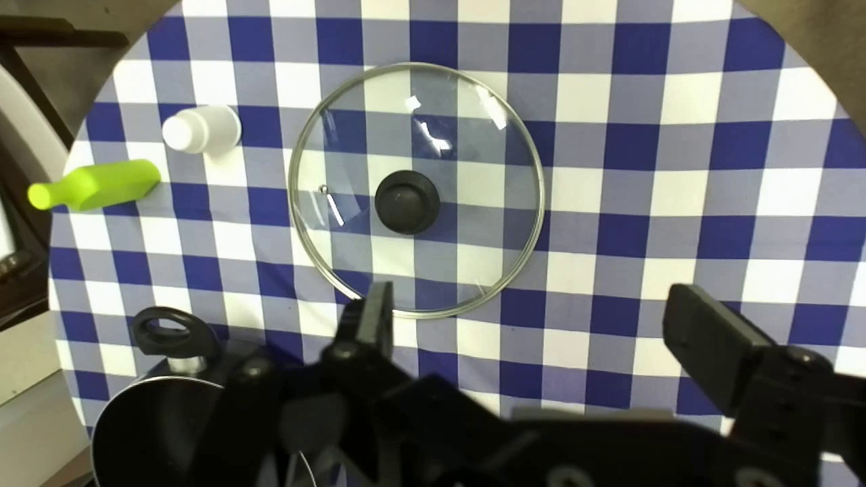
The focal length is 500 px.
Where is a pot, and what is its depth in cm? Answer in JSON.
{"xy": [149, 428], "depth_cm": 56.0}
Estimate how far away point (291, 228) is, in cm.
51.3
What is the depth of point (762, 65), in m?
0.40
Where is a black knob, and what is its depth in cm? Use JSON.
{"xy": [407, 195], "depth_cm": 41.9}
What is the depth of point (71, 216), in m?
0.55
